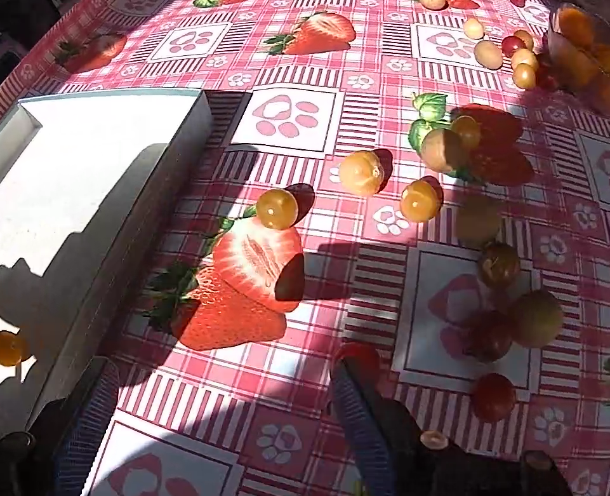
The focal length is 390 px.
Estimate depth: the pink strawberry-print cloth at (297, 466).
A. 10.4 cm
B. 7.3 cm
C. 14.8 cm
C. 14.8 cm
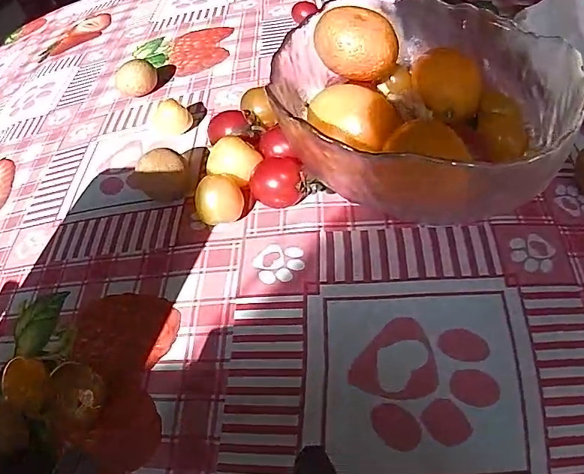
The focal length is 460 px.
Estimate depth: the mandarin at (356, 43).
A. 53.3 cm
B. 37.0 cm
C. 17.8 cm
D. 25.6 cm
C. 17.8 cm
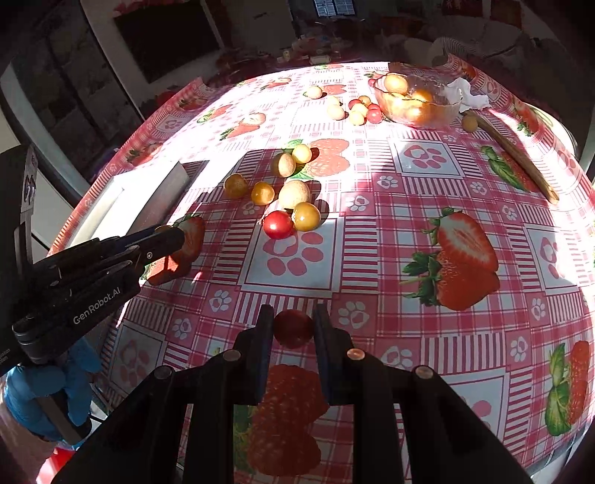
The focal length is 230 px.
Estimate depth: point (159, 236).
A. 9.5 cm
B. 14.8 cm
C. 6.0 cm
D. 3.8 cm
B. 14.8 cm
